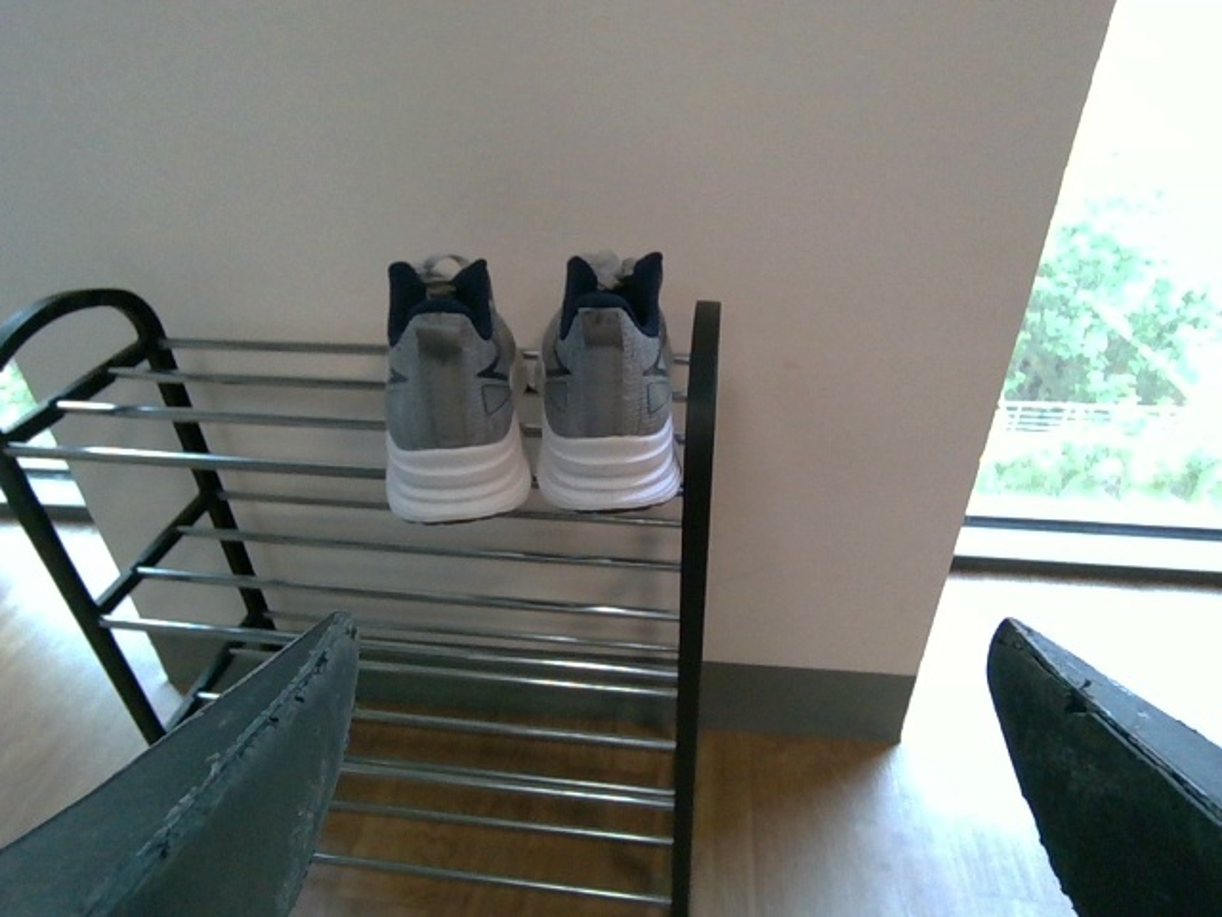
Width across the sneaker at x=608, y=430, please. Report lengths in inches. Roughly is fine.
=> about 3 inches
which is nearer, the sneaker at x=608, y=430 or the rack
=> the sneaker
